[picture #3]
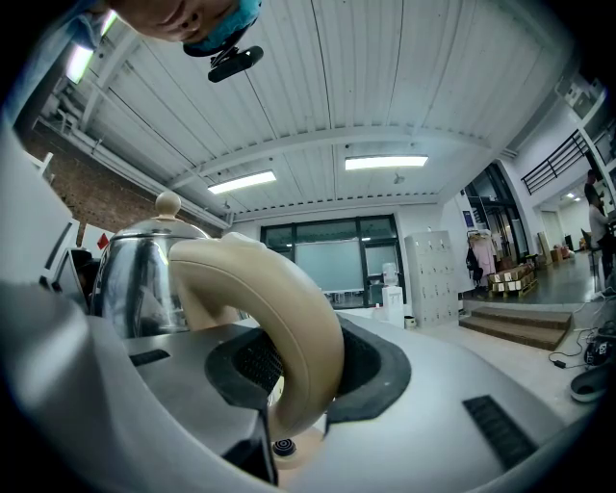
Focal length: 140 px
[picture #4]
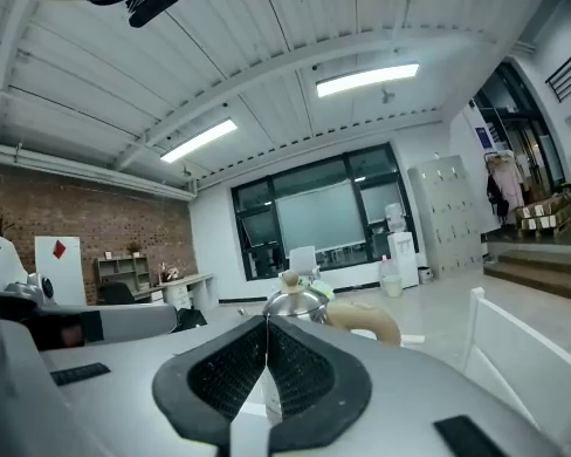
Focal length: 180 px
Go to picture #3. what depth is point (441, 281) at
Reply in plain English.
Somewhere near 2.2 meters.

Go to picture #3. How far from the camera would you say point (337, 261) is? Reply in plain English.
Around 3.4 meters.

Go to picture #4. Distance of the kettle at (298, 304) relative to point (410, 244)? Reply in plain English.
I'd say 2.9 meters.

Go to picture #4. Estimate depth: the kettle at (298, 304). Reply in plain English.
That's 0.2 meters.

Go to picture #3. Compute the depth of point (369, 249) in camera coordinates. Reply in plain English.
3.4 meters.

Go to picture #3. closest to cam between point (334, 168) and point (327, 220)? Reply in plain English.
Point (334, 168) sits closer.

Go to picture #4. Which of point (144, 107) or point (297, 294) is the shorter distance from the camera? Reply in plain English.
Point (297, 294), I think.

